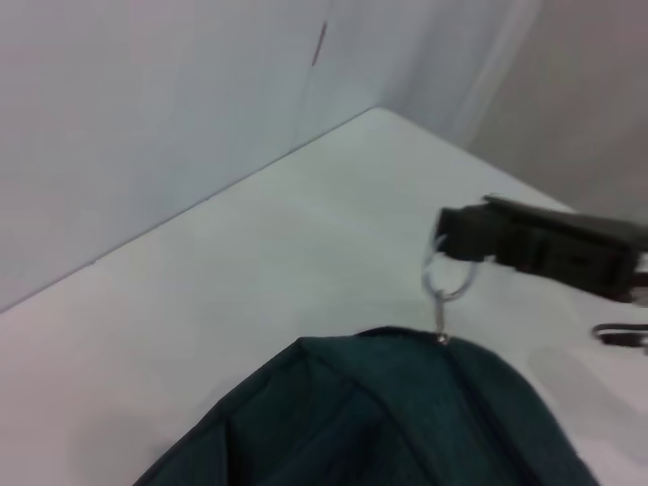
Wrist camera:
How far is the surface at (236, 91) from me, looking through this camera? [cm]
The camera is 50cm from the surface at (236, 91).
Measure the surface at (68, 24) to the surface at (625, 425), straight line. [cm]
roughly 51cm
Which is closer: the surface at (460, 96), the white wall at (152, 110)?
The white wall at (152, 110) is closer to the camera.
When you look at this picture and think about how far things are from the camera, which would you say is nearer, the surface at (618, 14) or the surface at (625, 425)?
The surface at (625, 425), I think.
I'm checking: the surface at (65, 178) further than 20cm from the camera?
yes
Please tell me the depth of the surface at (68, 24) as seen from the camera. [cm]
It's 33cm away.
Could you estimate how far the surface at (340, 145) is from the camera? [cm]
73cm from the camera.
